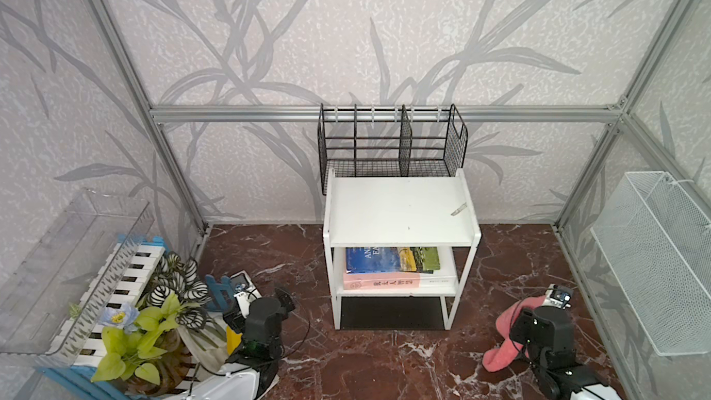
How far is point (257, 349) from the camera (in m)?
0.689
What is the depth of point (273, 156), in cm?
108.7
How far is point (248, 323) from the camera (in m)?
0.658
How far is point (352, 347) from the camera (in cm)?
95.9
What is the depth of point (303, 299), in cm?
106.2
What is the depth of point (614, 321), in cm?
103.3
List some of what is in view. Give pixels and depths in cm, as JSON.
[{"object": "black wire organizer basket", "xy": [420, 137], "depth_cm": 105.3}]
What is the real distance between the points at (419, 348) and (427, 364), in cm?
4.3
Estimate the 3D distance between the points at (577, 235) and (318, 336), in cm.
87.9
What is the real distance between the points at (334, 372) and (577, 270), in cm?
80.6
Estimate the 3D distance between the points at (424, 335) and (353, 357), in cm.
19.1
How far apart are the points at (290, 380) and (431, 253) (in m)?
0.450
